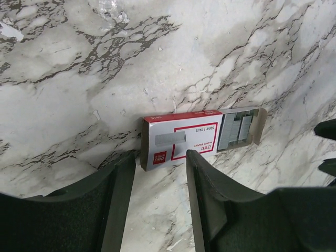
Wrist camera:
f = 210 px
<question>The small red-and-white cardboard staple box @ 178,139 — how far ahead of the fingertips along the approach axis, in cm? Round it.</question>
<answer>1 cm.</answer>
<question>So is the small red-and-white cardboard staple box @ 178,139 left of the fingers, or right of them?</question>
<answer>Right.</answer>
